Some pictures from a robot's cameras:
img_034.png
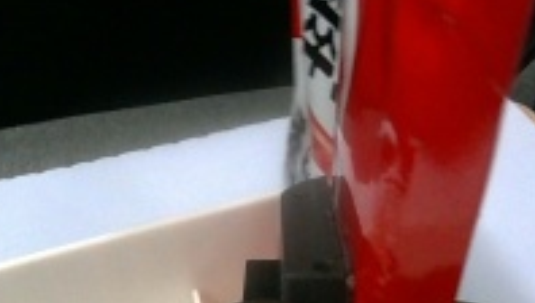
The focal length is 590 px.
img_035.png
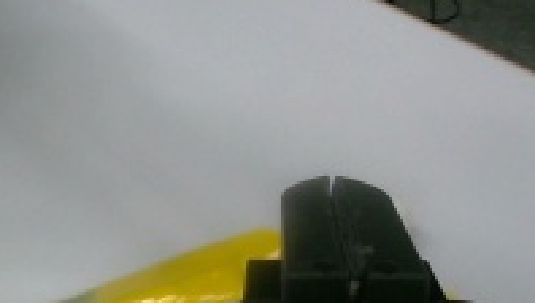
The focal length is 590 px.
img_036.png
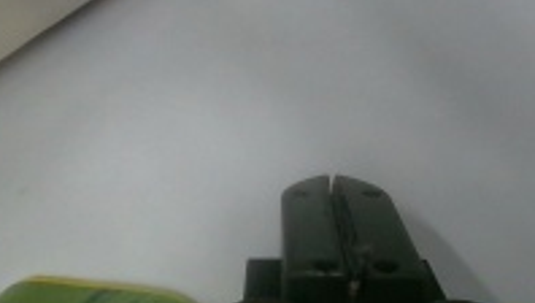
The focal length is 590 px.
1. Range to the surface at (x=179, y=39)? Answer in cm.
around 13.5 cm
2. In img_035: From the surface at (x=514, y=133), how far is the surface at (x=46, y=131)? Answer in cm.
around 18.5 cm
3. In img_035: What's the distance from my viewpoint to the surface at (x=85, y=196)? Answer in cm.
around 21.5 cm
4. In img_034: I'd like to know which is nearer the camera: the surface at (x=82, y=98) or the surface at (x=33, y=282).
the surface at (x=33, y=282)
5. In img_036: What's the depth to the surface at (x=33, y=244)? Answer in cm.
around 11.7 cm
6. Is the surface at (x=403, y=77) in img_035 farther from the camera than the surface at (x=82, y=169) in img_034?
no
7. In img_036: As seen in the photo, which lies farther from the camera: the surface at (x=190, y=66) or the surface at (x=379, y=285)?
the surface at (x=190, y=66)
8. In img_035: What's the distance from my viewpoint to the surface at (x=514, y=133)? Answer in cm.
around 22.8 cm
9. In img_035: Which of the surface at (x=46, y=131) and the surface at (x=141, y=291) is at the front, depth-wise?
the surface at (x=141, y=291)
